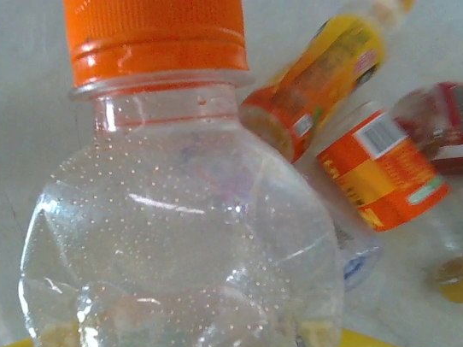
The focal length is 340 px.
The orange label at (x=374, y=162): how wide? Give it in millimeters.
74 mm.
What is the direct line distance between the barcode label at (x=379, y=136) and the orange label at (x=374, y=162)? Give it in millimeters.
19 mm.
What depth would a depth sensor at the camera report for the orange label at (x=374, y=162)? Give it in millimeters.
236 mm.
